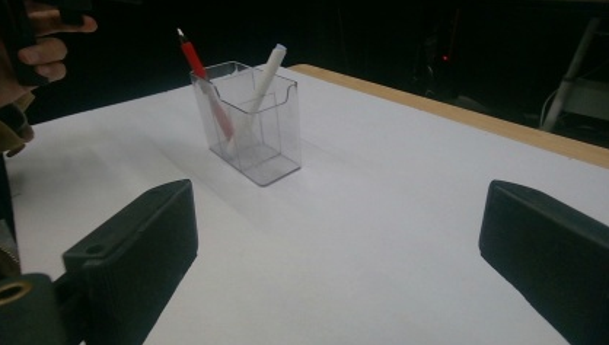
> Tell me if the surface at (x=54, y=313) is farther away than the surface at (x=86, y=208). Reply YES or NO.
NO
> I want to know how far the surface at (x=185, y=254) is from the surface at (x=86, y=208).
Approx. 0.311 metres
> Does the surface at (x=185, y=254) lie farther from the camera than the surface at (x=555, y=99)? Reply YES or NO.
NO
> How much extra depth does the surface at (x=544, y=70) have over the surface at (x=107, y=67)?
Approx. 0.564 metres
